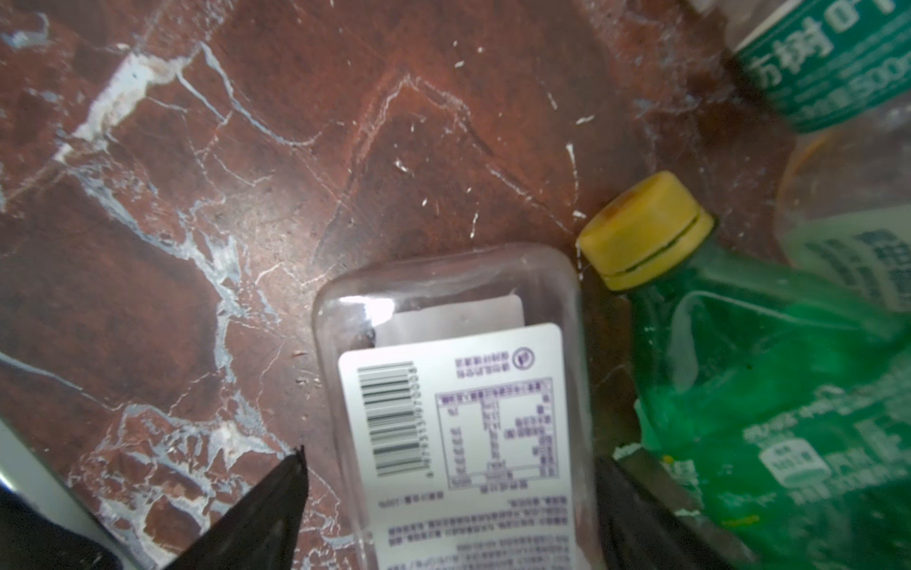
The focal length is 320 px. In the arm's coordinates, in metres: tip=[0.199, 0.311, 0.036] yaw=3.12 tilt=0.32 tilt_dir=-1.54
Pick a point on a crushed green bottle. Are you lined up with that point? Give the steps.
Crushed green bottle: pixel (769, 369)
Going straight down, the gripper lands at: (439, 470)
Offset right in the image ≈ 0.086 m
Offset up in the image ≈ 0.031 m
Image right, in the arm's axes = (cos(yaw), sin(yaw)) = (cos(3.12), sin(3.12)) = (-1.000, 0.022)
Image up, in the arm's axes = (-sin(yaw), cos(yaw)) = (-0.022, -1.000)
Move = offset right × image right + offset up × image up = 0.086 × (-1.000, 0.022) + 0.031 × (-0.022, -1.000) = (-0.087, -0.029) m
Goal = tip + move = (0.199, 0.311) + (-0.087, -0.029) = (0.112, 0.282) m
Length of the move = √((-0.087)² + (-0.029)²) = 0.092 m
Lined up (within 0.02 m)? 0.092 ≥ 0.02, so no
